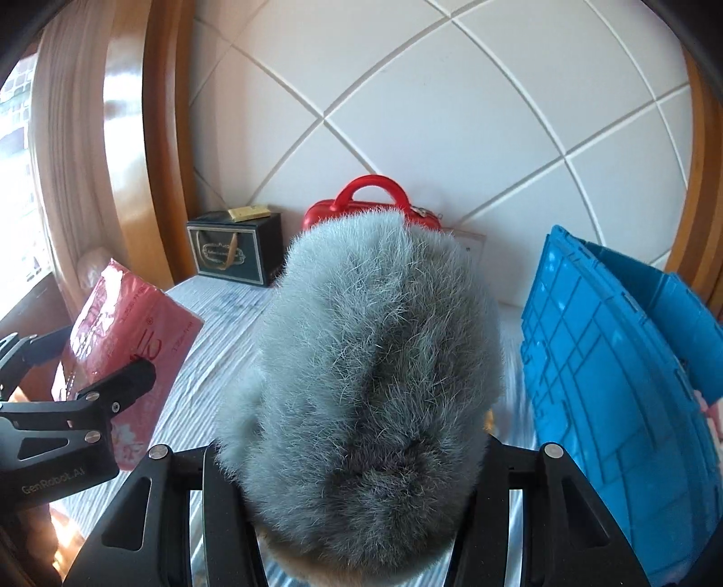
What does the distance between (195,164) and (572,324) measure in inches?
41.19

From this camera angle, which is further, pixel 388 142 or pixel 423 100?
pixel 388 142

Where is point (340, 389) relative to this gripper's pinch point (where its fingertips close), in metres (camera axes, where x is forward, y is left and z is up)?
(-0.072, 0.004, 0.019)

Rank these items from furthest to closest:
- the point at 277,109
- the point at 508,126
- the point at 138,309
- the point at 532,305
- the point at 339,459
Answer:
the point at 277,109 → the point at 508,126 → the point at 532,305 → the point at 138,309 → the point at 339,459

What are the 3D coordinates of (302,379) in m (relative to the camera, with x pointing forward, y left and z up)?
(0.060, 0.012, -0.016)

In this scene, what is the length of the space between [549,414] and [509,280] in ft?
1.513

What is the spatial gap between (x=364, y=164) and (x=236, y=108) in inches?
16.58

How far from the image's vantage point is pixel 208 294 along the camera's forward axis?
70.0 centimetres

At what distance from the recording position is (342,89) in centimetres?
51.4

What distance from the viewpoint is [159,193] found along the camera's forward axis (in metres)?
0.678

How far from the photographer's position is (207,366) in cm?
49.8

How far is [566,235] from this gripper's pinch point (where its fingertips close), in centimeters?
40.7

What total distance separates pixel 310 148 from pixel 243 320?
46.2 cm

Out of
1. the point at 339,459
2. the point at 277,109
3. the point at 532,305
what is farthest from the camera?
the point at 277,109

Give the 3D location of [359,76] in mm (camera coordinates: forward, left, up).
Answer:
(485, -9, 544)

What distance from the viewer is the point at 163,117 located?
0.529 meters

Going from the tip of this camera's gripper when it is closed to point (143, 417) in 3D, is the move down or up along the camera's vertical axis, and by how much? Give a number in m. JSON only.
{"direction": "down", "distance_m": 0.027}

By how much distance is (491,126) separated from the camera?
473mm

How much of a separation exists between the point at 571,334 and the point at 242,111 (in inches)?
35.04

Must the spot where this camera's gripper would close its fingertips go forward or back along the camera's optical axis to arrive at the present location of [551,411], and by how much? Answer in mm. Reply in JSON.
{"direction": "forward", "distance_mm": 158}

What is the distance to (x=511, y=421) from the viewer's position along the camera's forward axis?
0.406m

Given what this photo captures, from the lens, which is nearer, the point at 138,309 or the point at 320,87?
the point at 138,309

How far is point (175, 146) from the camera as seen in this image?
0.587 m

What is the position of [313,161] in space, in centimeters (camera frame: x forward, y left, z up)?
(64.5, 10.8, 37.8)

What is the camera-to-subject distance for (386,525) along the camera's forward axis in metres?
0.047

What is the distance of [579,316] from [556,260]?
111 mm

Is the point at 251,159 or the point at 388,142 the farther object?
the point at 251,159
